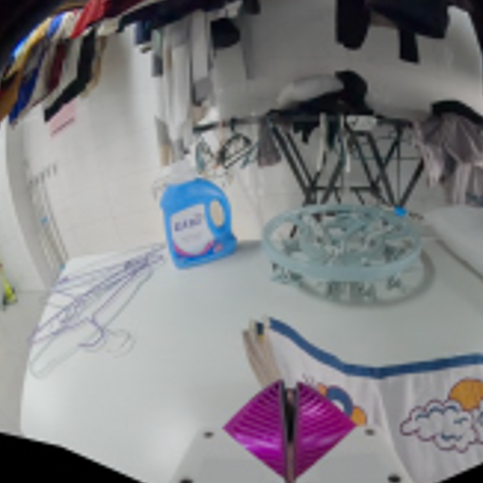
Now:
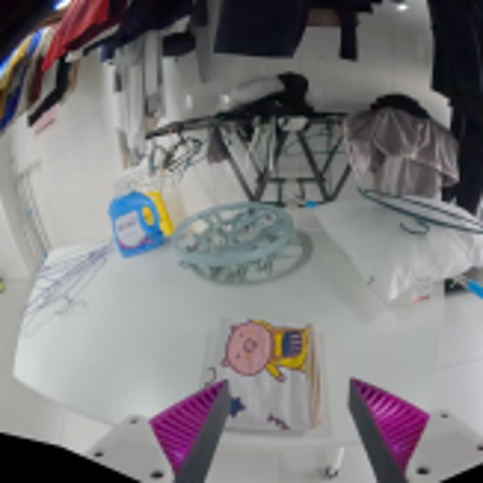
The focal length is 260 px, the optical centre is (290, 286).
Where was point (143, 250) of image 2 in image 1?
[209, 259]
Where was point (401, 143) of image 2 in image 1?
[471, 150]
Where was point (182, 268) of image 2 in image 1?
[279, 283]
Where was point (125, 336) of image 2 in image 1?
[215, 389]
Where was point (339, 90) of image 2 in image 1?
[390, 94]
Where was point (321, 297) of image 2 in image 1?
[469, 317]
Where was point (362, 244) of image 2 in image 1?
out of view
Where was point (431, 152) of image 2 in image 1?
out of view
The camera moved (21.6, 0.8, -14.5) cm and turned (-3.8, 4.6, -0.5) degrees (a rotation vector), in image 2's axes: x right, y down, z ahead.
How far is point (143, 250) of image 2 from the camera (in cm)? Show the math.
Same point in image 1: (209, 259)
Lens distortion: too large to triangulate
Depth ≈ 68.8 cm
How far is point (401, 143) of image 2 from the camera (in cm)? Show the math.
Same point in image 1: (471, 150)
Lens distortion: too large to triangulate
Depth ≈ 92.4 cm
